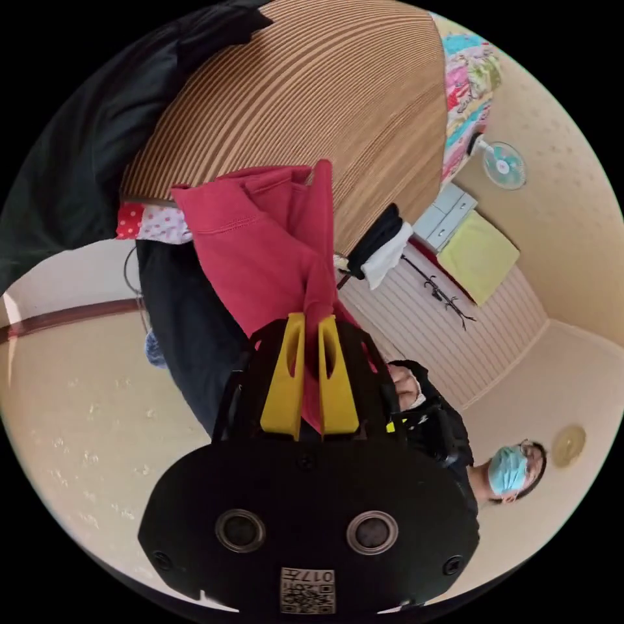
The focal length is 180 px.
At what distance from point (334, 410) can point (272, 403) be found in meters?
0.025

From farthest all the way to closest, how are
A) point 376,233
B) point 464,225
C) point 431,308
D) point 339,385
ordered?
point 431,308 → point 464,225 → point 376,233 → point 339,385

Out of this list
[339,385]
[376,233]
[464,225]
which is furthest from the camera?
[464,225]

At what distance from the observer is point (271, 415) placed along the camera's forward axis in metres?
0.065

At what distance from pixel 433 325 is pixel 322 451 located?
9.225 feet

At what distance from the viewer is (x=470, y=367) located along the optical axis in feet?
6.990

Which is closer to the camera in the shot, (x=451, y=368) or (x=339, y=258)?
(x=339, y=258)

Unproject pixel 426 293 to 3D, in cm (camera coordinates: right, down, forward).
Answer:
(153.2, -33.7, 225.7)

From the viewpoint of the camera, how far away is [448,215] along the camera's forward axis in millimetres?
1579

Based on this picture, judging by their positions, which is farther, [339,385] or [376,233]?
[376,233]

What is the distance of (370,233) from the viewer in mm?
729

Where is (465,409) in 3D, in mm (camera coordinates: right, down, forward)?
(2452, 1488, 2158)

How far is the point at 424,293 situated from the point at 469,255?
813 millimetres

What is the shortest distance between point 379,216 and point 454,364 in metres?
2.651

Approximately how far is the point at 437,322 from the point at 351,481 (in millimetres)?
2814

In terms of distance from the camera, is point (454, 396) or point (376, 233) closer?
point (376, 233)

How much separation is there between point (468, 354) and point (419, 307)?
107.7 centimetres

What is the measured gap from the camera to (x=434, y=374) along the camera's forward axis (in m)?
2.408

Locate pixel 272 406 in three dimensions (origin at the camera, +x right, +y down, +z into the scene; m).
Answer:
(-0.017, 0.036, 0.068)

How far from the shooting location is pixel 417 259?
2.179 metres

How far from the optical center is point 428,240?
175.1cm

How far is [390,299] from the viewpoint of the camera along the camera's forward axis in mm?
2516

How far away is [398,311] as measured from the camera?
2500mm
